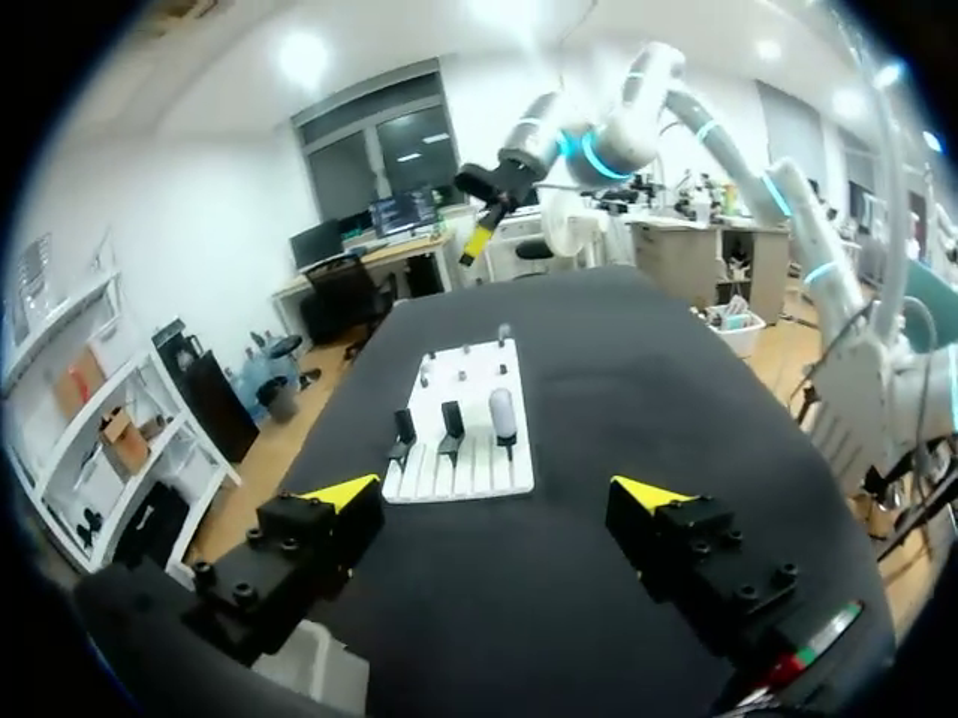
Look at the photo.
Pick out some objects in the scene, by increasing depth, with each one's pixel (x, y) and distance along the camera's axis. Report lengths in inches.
- white tool rack: [482, 468], 12.1 in
- white plastic bin: [743, 341], 51.9 in
- wooden desk: [678, 256], 54.8 in
- black office chair: [342, 284], 74.1 in
- black office chair: [532, 250], 83.5 in
- computer monitor: [403, 211], 94.3 in
- computer monitor: [324, 241], 97.2 in
- wooden desk: [286, 299], 99.3 in

